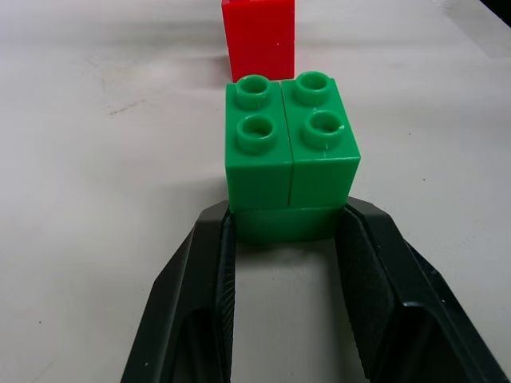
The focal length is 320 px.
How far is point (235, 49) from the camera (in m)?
0.142
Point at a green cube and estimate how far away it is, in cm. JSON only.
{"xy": [258, 149], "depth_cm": 7.9}
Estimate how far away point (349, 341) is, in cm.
8.0
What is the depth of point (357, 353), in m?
0.078
